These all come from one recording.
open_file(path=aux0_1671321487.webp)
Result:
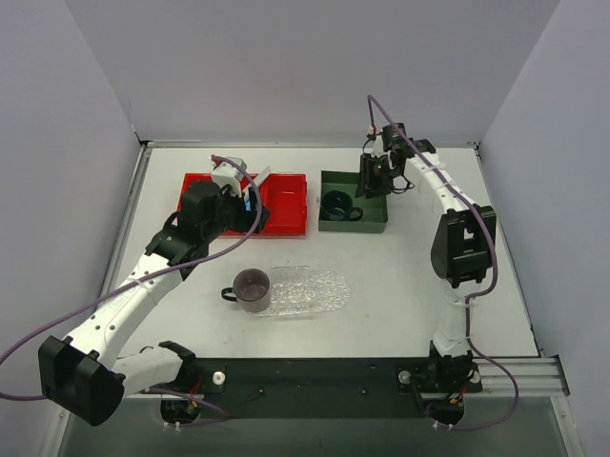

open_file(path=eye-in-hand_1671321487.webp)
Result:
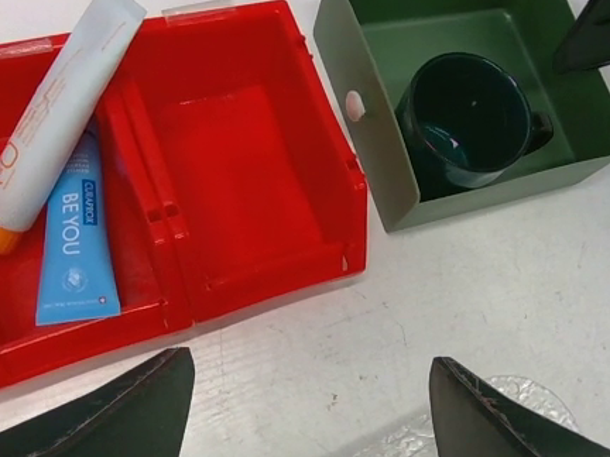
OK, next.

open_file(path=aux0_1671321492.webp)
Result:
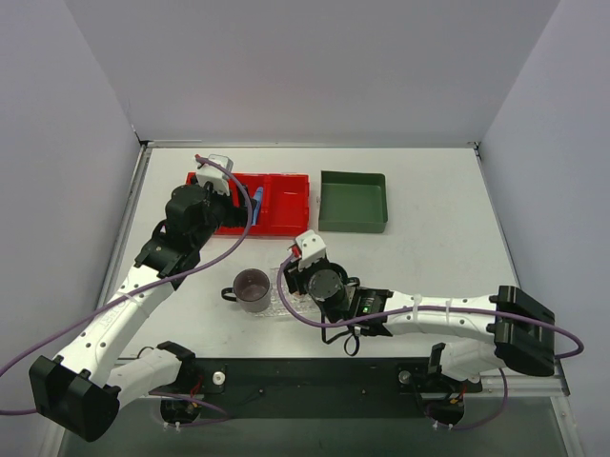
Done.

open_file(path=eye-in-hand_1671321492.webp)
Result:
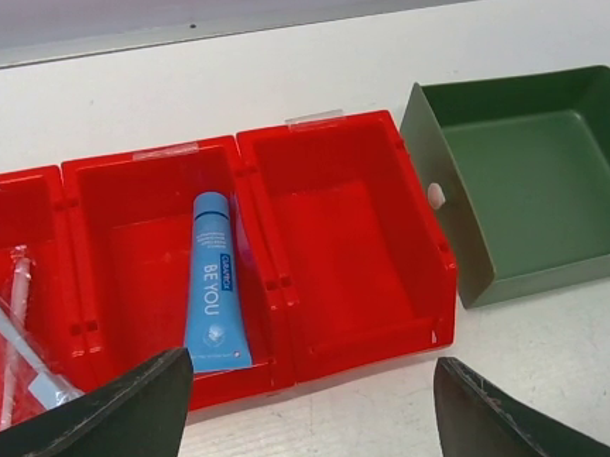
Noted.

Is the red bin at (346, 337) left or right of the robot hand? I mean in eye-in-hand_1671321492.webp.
To bring the tool in line with the red bin at (346, 337), nudge it right.
